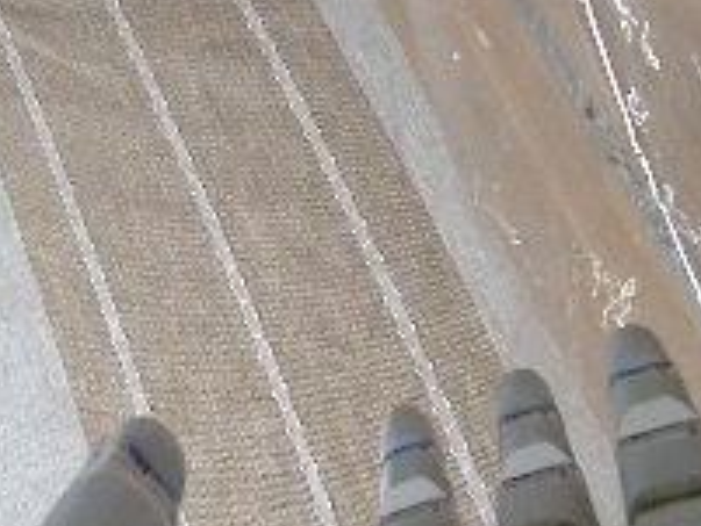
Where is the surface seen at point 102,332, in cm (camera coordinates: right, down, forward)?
(-20.1, 5.3, 60.7)

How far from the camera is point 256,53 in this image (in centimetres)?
67.9

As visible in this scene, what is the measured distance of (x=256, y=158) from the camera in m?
0.643

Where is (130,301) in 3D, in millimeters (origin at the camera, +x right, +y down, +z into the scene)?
(-179, 30, 614)

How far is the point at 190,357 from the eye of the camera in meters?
0.591

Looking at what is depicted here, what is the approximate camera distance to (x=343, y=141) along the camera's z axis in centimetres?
63.8

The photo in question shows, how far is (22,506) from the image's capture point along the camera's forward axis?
0.568 meters

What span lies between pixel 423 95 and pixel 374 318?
0.177 metres

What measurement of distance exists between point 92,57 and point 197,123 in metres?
0.127

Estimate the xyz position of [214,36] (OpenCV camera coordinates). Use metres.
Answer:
(-0.121, -0.178, 0.691)

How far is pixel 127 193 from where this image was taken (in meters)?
0.649

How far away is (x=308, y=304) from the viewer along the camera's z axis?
23.37 inches

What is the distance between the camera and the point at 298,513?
0.538 m

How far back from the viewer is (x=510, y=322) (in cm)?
57.1

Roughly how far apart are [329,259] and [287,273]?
0.112 ft

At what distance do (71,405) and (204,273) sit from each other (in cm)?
14.3

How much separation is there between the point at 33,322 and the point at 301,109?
27.5 cm

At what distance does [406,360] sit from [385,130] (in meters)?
0.176
